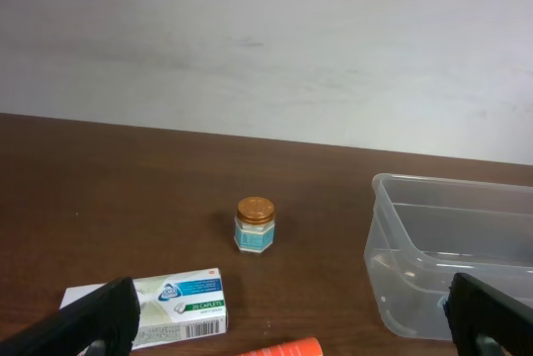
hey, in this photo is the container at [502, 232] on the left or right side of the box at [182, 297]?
Right.

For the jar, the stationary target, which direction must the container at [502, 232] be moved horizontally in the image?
Left.

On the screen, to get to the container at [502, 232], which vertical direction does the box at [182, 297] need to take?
Up.

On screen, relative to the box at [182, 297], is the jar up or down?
Up.

